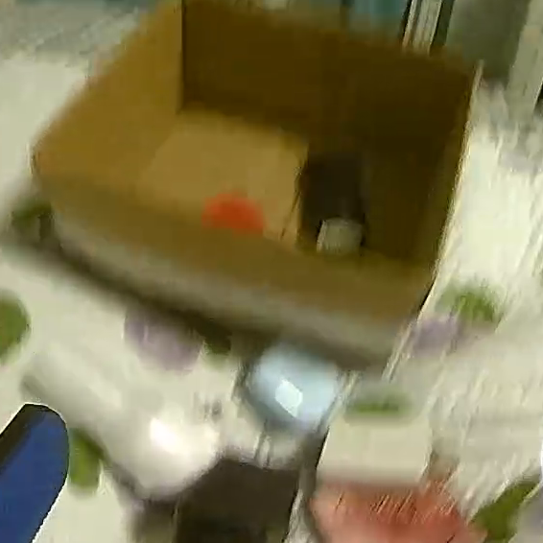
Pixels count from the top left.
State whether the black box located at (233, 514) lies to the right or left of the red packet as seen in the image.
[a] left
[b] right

a

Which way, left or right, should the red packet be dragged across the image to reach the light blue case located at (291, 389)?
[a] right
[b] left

b

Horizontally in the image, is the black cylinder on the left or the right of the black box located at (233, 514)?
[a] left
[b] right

b

